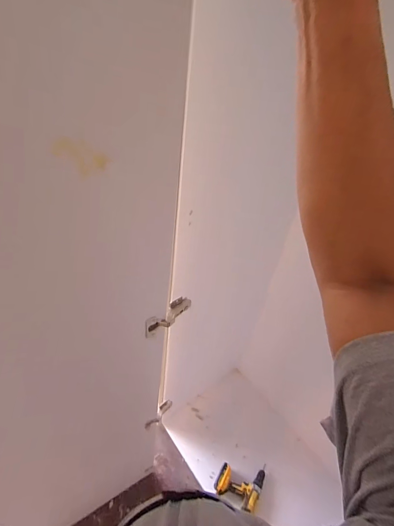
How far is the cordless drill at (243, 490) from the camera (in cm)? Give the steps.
Opposite edges: (218, 475), (261, 492)
Physical span ≈ 23.4 cm
Span in pixels = √((261 − 218)² + (492 − 475)²) = 46 px
Focal length ≈ 290 px
Distance from the camera = focal length × physical span / span in pixels = 290 × 23.4 / 46 = 147.5 cm
